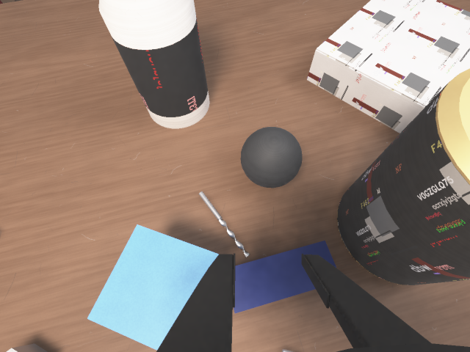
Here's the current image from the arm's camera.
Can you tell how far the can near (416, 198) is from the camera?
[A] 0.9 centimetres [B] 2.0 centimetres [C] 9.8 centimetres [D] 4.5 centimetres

C

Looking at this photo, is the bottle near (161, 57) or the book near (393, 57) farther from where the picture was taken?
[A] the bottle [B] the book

B

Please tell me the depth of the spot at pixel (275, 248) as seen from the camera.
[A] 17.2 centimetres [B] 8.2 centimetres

A

